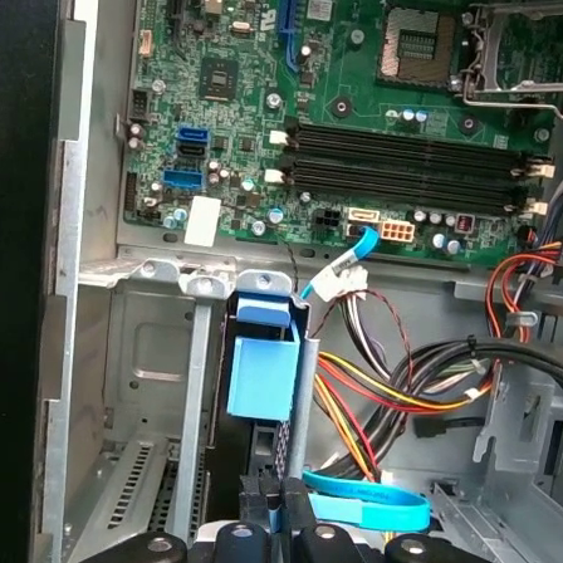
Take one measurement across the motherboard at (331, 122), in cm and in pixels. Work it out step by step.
Real size ~ 24.0 cm
Edge pixels: (130, 108), (550, 138)
Size in pixels = sqrt((550 - 130)**2 + (138 - 108)**2) = 421 px
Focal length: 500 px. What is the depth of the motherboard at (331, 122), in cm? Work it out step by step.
Distance from the camera = focal length * real size / size in pixels = 500 * 24.0 / 421 = 28.5 cm
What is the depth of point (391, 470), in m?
0.330
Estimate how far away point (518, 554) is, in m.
0.264
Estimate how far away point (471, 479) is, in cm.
32.8
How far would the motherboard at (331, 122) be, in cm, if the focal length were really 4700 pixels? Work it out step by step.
Distance from the camera = focal length * real size / size in pixels = 4700 * 24.0 / 421 = 267.9 cm
